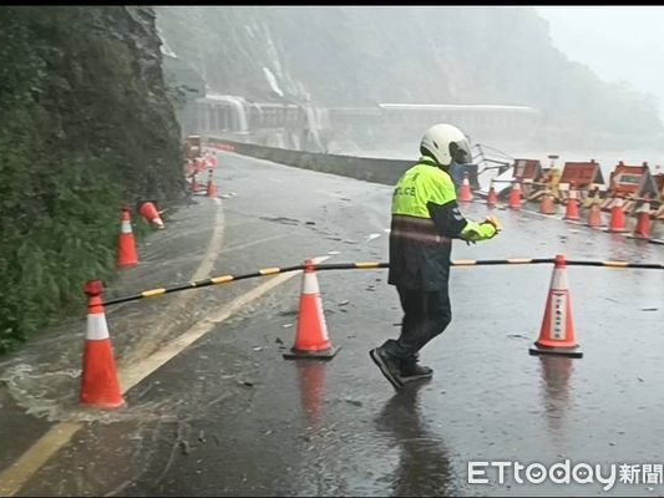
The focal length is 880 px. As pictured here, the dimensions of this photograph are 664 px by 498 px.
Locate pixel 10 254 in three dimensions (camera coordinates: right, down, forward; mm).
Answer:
(-3430, 60, 9334)

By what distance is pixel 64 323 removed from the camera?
29.4 feet

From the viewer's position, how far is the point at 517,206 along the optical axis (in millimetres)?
22293

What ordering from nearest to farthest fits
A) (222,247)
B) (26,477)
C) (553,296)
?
1. (26,477)
2. (553,296)
3. (222,247)

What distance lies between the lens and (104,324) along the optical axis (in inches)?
245

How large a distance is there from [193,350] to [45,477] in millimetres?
2959

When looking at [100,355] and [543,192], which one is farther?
[543,192]

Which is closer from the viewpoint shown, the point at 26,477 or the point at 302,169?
the point at 26,477

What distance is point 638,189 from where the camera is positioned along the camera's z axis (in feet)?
65.8

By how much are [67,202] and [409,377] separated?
7.15 metres

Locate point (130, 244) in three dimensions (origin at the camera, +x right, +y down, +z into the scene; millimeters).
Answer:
(-2873, -62, 12474)

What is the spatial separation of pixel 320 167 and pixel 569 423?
1436 inches

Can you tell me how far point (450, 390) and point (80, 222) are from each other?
24.0 feet

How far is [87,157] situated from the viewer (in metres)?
15.4

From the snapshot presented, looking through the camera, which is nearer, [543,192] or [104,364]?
[104,364]

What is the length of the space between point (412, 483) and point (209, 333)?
4067 mm

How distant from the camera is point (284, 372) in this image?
23.0 feet

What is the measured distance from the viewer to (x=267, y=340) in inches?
322

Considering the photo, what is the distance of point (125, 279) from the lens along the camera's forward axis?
1133 cm

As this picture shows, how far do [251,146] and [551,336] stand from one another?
5219 cm

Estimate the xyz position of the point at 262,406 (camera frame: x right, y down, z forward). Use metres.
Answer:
(-0.49, 1.10, 6.12)

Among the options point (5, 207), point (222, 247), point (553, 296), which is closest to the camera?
point (553, 296)

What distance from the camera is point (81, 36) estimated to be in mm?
16476
